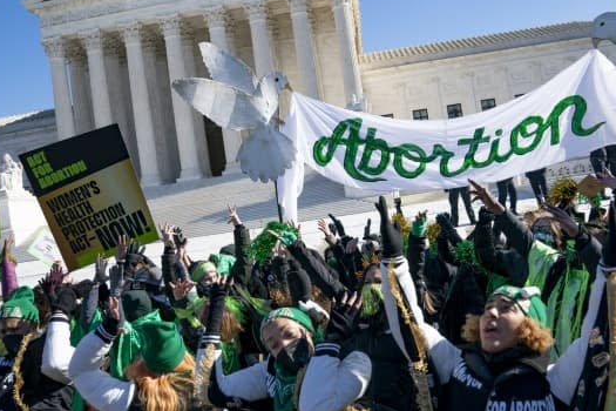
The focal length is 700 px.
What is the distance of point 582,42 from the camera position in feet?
130

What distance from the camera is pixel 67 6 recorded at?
1491 inches

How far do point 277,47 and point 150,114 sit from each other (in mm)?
9108

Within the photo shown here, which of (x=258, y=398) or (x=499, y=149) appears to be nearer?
(x=258, y=398)

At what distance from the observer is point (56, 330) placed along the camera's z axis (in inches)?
142

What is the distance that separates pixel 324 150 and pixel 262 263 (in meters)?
2.08

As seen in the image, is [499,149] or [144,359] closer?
[144,359]

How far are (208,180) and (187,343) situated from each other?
29885mm

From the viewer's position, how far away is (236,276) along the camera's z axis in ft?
19.8

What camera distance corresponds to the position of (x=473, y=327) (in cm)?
296

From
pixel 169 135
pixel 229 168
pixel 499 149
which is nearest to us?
pixel 499 149

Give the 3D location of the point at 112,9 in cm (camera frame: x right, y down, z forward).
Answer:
(-1046, -1044, 3757)

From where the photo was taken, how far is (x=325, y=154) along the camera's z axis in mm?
8506

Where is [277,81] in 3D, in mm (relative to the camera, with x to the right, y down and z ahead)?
(-339, -1382, 7798)

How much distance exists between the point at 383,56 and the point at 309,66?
9.32 meters

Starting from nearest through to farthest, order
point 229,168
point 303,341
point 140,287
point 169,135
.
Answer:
point 303,341 < point 140,287 < point 229,168 < point 169,135

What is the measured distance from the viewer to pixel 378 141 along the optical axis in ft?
27.2

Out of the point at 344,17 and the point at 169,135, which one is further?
the point at 169,135

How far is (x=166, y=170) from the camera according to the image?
39.6m

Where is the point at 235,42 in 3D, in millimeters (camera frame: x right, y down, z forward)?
(-4209, -9420, 40568)

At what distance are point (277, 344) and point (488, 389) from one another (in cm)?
100

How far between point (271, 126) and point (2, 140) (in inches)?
1754

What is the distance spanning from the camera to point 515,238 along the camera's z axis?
4685mm
